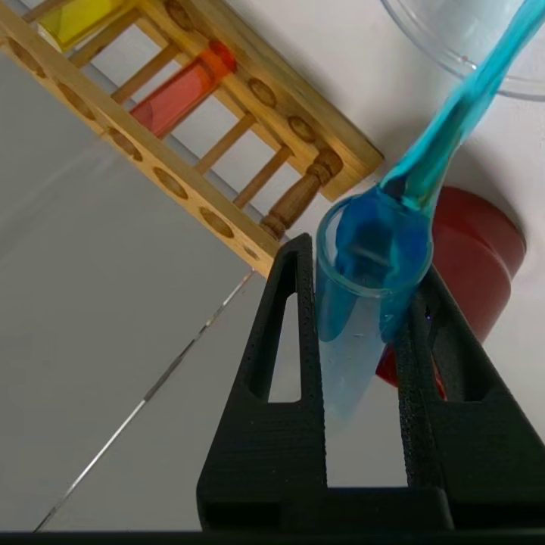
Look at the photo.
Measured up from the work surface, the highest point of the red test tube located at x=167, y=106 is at 6.9 centimeters.
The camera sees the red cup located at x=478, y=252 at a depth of 23.2 centimeters.
